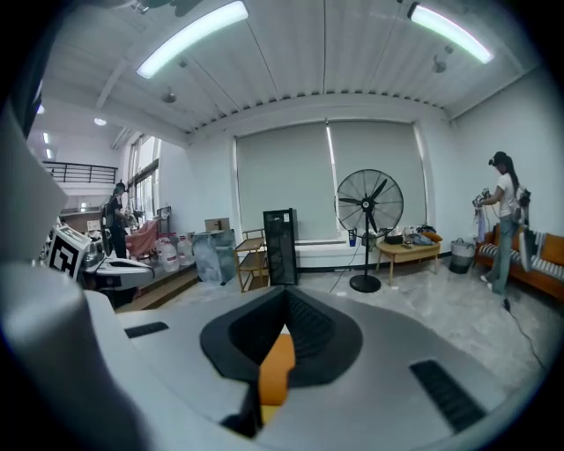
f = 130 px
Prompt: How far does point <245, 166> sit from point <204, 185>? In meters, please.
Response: 0.93 m

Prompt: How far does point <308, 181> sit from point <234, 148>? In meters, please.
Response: 1.59 m

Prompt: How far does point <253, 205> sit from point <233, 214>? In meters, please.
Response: 0.39 m

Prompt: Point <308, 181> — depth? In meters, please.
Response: 2.13 m

